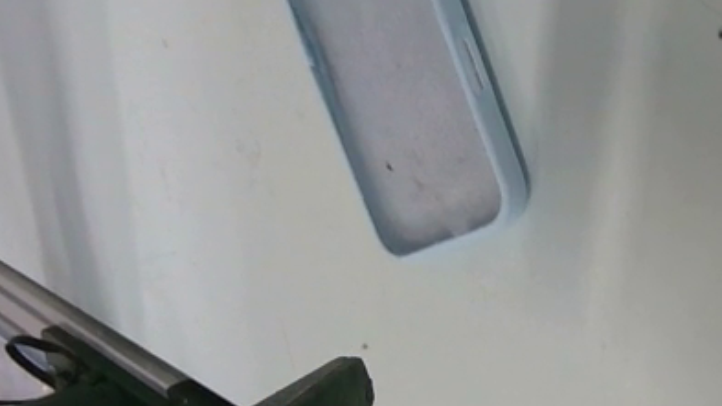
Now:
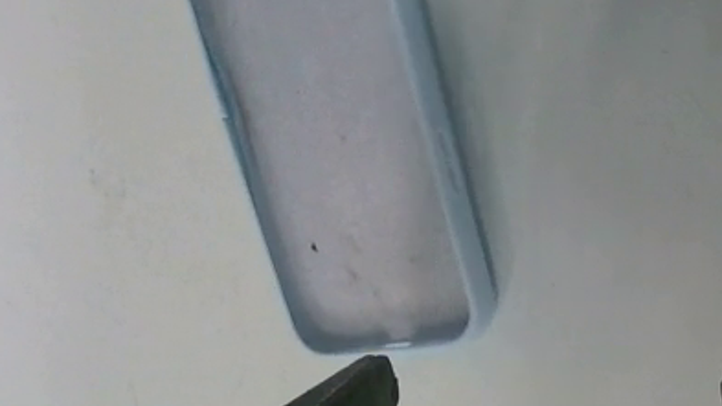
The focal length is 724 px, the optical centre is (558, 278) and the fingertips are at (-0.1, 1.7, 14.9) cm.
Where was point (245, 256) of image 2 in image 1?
[342, 187]
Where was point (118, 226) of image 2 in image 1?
[259, 183]
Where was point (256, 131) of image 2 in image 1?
[338, 76]
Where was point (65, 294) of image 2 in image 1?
[228, 248]
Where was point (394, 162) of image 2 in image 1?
[436, 77]
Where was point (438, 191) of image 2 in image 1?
[466, 96]
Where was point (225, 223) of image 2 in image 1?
[325, 161]
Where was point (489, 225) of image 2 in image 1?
[512, 111]
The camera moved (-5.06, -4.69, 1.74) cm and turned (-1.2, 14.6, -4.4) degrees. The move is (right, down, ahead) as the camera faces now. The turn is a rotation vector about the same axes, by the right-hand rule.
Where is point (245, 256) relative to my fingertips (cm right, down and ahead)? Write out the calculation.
Same point in image 1: (342, 187)
Lens distortion: small
Corrected for the turn = (342, 187) rotated by (1.2, -14.6, 4.4) degrees = (128, 134)
Shift in y = 134 - 256 = -122 px
Pixels from centre = 134 - 278 = -144 px
Depth = (focal length * move down - pixels from centre * move ahead) / shift = (724 * (-4.69) - (-144) * 1.74) / (-122) = (-3395.56 - (-250.56)) / (-122) = -3145 / (-122) = 25.8 cm
Right of the camera = (x - centre x) * depth / focal length = (245 - 558) * 25.8 / 724 = -11.2 cm
Down from the camera = (y - centre y) * depth / focal length = (256 - 278) * 25.8 / 724 = -0.8 cm
From the fingertips = (right, down, depth) - fingertips = (-11.2, -0.8, 25.8) - (-0.1, 1.7, 14.9) = (-11.1, -2.5, 10.9) cm
Between the fingers? no
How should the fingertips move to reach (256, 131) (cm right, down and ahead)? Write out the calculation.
Same point in image 1: (338, 76)
Lens distortion: small
Corrected for the turn = (338, 76) rotated by (1.2, -14.6, 4.4) degrees = (132, 8)
Shift in x = 132 - 256 = -124 px
Pixels from centre = 132 - 558 = -426 px
Depth = (focal length * move right - pixels from centre * move ahead) / shift = (724 * (-5.06) - (-426) * 1.74) / (-124) = (-3663.44 - (-741.24)) / (-124) = -2922.2 / (-124) = 23.6 cm
Right of the camera = (x - centre x) * depth / focal length = (256 - 558) * 23.6 / 724 = -9.8 cm
Down from the camera = (y - centre y) * depth / focal length = (131 - 278) * 23.6 / 724 = -4.8 cm
From the fingertips = (right, down, depth) - fingertips = (-9.8, -4.8, 23.6) - (-0.1, 1.7, 14.9) = (-9.7, -6.5, 8.7) cm
Between the fingers? no
